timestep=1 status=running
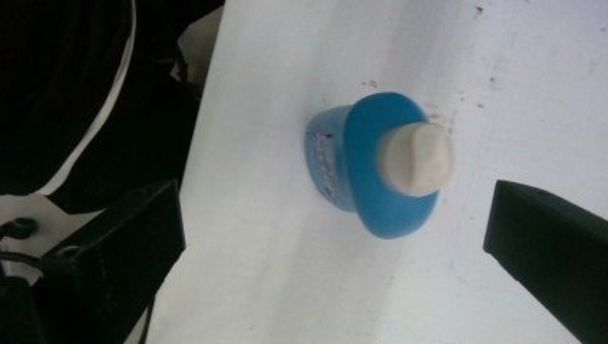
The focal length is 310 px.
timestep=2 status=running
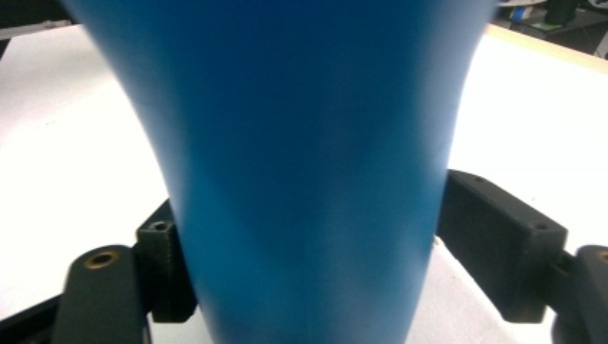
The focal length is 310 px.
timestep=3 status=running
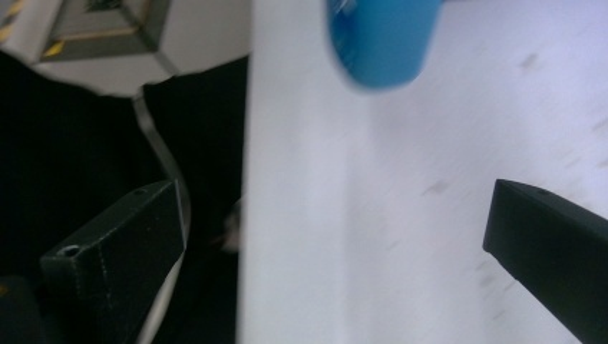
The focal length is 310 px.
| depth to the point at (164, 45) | 1342 mm |
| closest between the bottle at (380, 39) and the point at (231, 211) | the bottle at (380, 39) |
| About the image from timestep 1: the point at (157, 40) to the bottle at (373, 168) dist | 373 mm |
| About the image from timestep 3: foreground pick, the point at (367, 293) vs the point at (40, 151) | the point at (367, 293) |
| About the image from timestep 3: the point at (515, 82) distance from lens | 265 mm |
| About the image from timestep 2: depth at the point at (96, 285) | 54 mm |
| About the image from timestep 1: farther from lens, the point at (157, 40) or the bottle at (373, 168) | the point at (157, 40) |
